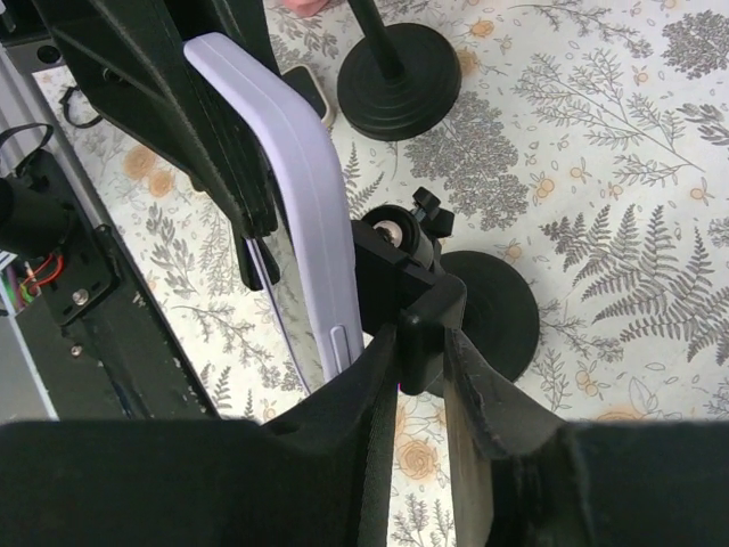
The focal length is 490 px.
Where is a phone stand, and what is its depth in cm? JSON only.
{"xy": [399, 79], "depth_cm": 42.6}
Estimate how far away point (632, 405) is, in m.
0.34
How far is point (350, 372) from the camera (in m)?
0.10
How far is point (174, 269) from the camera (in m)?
0.45
